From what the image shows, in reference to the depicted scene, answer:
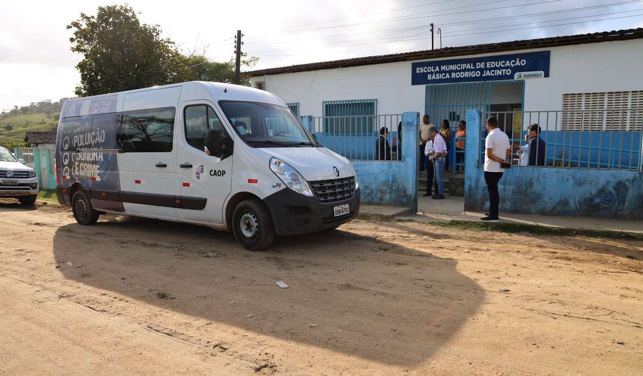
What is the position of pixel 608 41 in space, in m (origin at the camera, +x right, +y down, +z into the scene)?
(7.45, -3.80, 12.32)

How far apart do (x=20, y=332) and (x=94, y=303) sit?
2.49ft

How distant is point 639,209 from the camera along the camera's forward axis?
27.5 ft

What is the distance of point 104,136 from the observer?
8562 mm

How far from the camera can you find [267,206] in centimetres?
634

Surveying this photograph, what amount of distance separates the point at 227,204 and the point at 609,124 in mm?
10654

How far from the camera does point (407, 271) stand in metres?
5.61

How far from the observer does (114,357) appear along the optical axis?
354 cm

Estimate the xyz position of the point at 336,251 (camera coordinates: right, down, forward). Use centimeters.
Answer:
(21, 89, 664)

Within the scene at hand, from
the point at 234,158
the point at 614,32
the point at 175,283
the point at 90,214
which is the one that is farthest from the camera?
the point at 614,32

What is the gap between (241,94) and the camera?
7242 mm

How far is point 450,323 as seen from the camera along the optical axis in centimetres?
398

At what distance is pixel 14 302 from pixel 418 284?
4.15 m

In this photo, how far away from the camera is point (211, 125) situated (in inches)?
271

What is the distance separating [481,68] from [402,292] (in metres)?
11.1

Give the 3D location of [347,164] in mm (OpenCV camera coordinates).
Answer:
(395, -352, 7117)

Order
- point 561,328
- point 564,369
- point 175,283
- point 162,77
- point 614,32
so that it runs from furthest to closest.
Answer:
point 162,77 > point 614,32 > point 175,283 > point 561,328 > point 564,369

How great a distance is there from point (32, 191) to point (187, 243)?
873cm

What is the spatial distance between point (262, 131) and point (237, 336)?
12.0 feet

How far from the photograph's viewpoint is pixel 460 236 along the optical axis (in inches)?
309

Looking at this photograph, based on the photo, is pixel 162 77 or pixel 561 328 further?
pixel 162 77

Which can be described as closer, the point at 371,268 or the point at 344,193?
the point at 371,268
